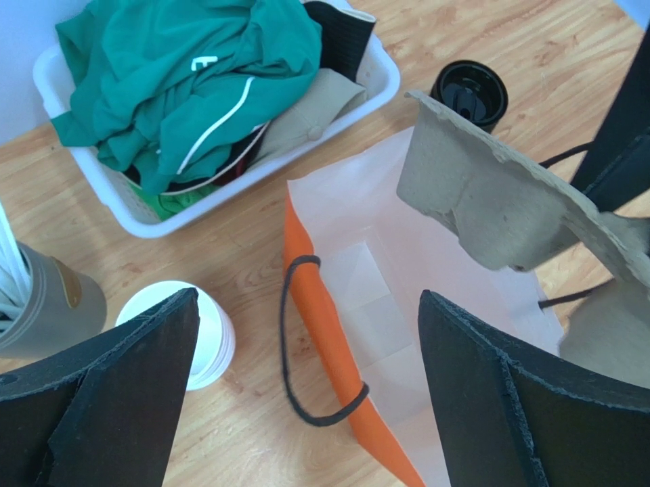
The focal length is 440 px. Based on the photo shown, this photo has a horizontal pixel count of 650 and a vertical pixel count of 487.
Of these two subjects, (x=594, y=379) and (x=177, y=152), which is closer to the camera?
(x=594, y=379)

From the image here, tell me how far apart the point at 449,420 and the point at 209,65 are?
39.3 centimetres

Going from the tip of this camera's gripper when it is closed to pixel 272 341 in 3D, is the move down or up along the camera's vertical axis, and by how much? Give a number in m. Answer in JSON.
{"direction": "down", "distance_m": 0.094}

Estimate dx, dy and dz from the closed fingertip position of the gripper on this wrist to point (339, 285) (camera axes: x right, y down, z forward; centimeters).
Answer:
(2.3, 3.0, 37.9)

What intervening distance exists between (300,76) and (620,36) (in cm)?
56.1

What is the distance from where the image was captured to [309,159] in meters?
0.580

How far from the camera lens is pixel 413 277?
20.36 inches

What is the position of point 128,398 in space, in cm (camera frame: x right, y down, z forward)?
(-4.1, 3.2, 9.0)

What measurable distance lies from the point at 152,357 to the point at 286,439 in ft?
1.386

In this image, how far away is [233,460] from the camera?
18.51 inches

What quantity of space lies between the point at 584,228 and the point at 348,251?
15.36 inches

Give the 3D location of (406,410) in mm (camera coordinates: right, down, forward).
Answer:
(92, 188, 496)

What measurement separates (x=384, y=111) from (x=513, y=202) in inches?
18.86

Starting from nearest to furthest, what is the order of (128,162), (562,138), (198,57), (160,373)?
1. (160,373)
2. (198,57)
3. (128,162)
4. (562,138)

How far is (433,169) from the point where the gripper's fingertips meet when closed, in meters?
0.081

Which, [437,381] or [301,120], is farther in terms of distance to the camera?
[301,120]

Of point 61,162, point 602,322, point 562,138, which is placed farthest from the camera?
point 562,138

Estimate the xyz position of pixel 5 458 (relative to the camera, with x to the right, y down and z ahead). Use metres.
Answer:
(-0.041, 0.028, 0.054)

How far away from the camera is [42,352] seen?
1.392ft

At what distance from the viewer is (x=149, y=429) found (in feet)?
0.332

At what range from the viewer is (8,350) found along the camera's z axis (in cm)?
37.2

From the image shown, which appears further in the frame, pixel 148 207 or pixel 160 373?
pixel 148 207

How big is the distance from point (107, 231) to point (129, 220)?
0.128m

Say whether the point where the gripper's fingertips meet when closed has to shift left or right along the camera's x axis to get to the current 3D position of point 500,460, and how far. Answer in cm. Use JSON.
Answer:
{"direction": "right", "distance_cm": 4.0}

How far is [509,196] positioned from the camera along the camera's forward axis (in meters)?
0.161

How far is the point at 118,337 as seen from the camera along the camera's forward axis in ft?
0.318

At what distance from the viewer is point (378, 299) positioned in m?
0.529
